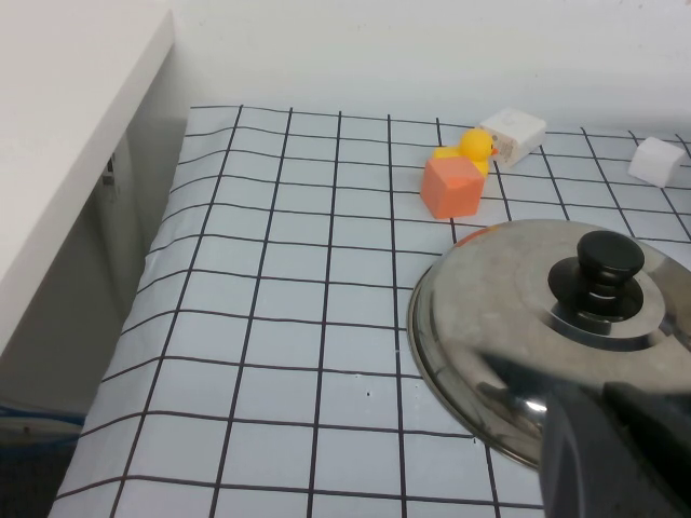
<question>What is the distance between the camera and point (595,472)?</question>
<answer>~81 mm</answer>
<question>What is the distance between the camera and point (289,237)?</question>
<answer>~499 mm</answer>
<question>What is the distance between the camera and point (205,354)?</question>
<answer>~403 mm</answer>
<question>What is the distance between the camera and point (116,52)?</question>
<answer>~569 mm</answer>
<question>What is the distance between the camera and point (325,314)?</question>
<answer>~439 mm</answer>
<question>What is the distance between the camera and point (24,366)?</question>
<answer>~786 mm</answer>
